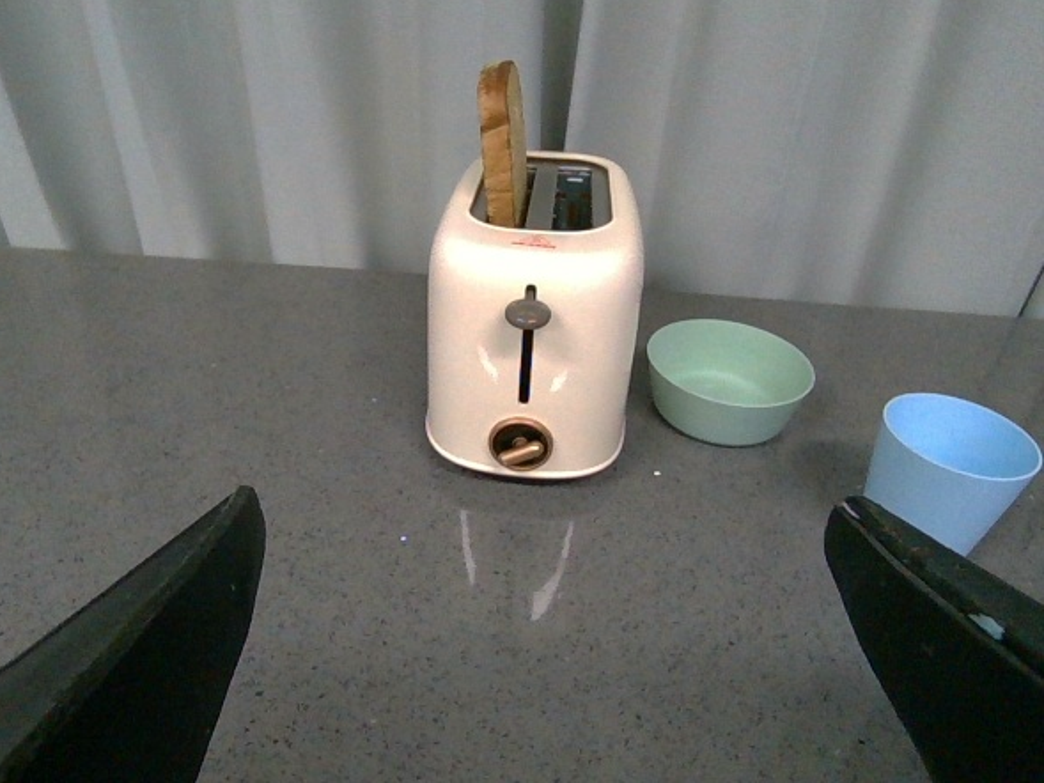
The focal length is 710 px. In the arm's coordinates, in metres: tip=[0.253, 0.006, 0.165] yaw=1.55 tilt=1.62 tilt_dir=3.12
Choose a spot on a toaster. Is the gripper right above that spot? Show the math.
Toaster: pixel (530, 341)
Where the gripper would land: below the image
Gap right in the image ~ 0.024 m
Gap up in the image ~ 0.271 m
Image right, in the arm's axes = (cos(yaw), sin(yaw)) = (cos(1.55), sin(1.55)) = (0.021, 1.000)
Image up, in the arm's axes = (-sin(yaw), cos(yaw)) = (-1.000, 0.021)
Move = gap right * image right + gap up * image up = 0.024 * (0.021, 1.000) + 0.271 * (-1.000, 0.021) = (-0.270, 0.030) m
Target = tip + move = (0.253, 0.006) + (-0.270, 0.030) = (-0.017, 0.036) m
Distance to move = sqrt((-0.270)**2 + 0.030**2) = 0.272 m
Lined up (within 0.02 m)? 0.272 >= 0.02, so no
